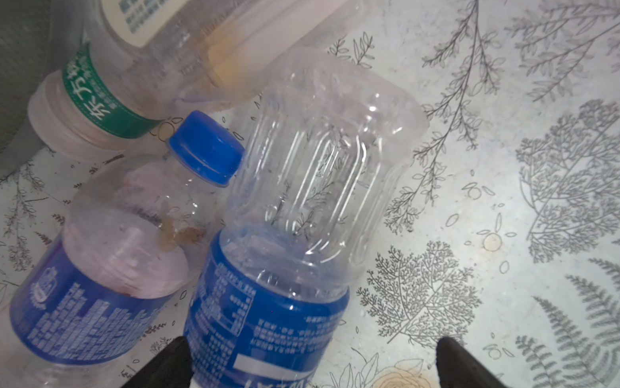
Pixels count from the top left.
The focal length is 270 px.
Is point (553,374) in excess of 10 in from the lens? Reply YES or NO. -> NO
Who's closer to the camera, point (226,367) or point (422,130)? -> point (226,367)
Quick one: depth of point (209,53) (inches)? -> about 4 in
Any idea how far point (422,130) is from point (135,259) (inches)? -> about 6 in
Estimate the distance from the camera to point (136,134). In inches, please. -> about 5 in
What's the length of the vector from point (553,374) to point (136,134) (inches)? -> about 10 in
Quick sanity check: point (422,336) more than 10 in out from the camera? Reply YES or NO. -> NO
how far point (209,53) from point (226,367)
In inches, please. -> about 4 in
